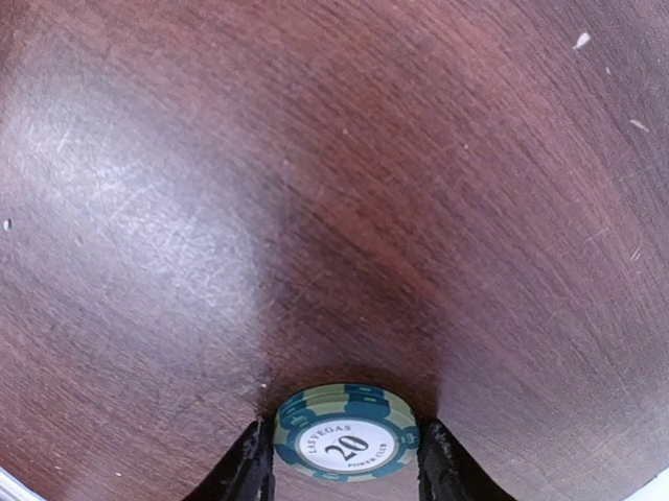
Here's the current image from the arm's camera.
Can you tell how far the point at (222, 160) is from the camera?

Estimated at 2.5 in.

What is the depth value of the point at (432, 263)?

It's roughly 2.8 in from the lens.

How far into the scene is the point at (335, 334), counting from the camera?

Roughly 3.1 in.

